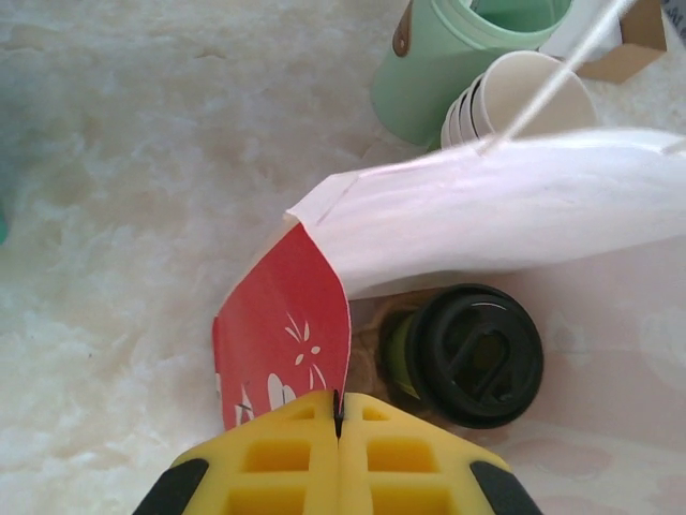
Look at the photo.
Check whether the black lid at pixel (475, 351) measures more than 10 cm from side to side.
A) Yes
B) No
B
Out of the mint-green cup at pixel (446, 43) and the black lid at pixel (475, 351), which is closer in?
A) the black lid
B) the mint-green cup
A
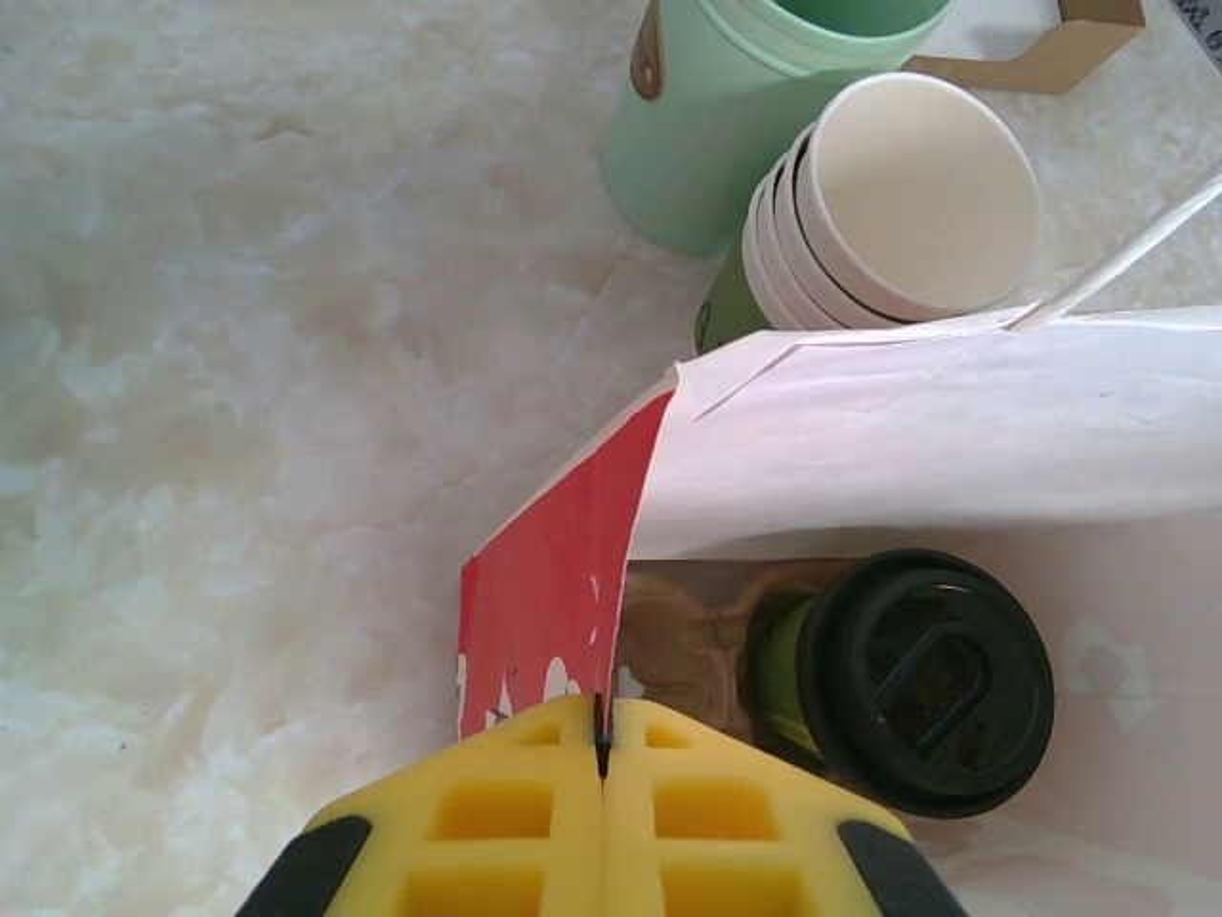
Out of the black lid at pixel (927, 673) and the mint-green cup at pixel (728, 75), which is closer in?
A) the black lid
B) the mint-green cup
A
